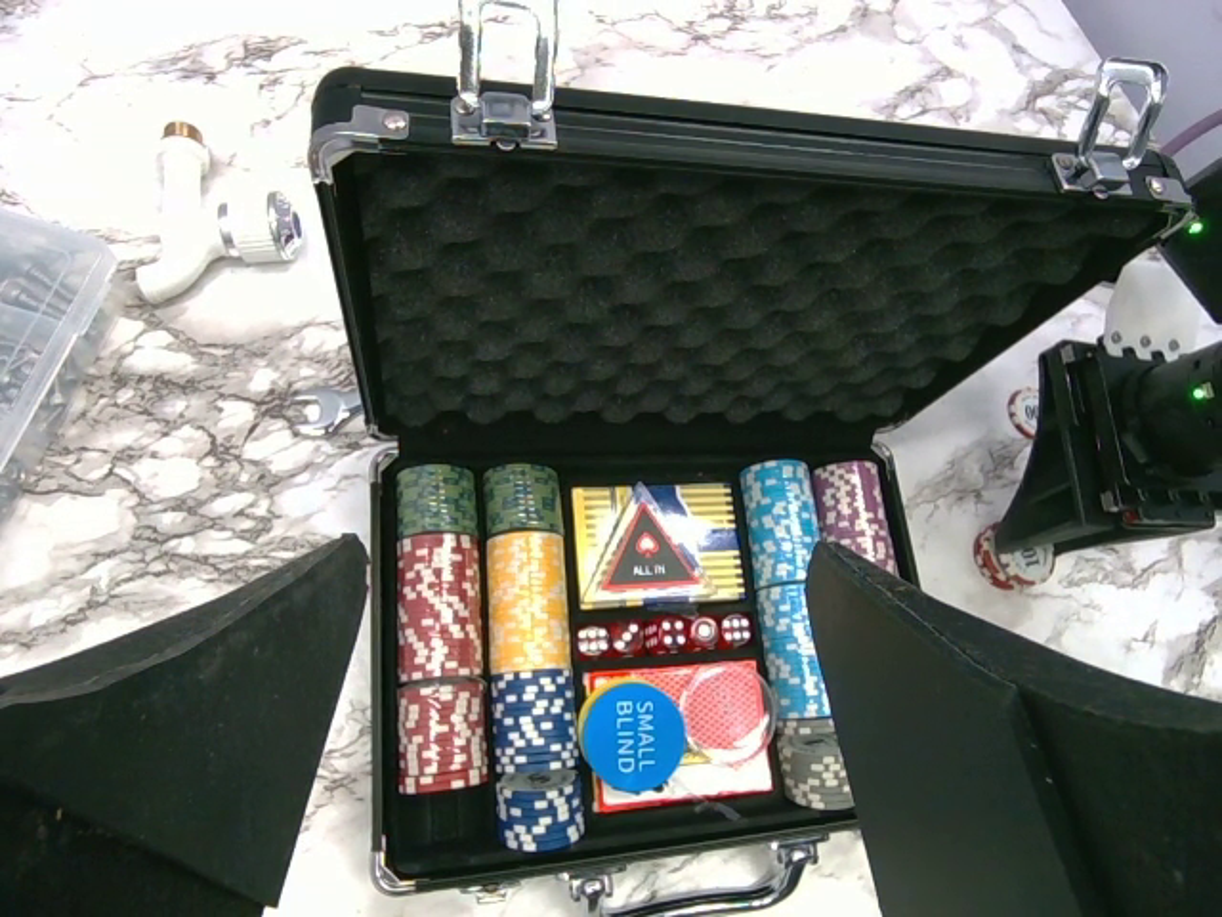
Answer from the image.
If you measured straight from the blue disc located at [644, 732] to the red card deck located at [716, 698] with a ruler, what would you get, in cm?
4.5 cm

How wide do my fingers need to spread to hold the blue disc, in cm?
5.1 cm

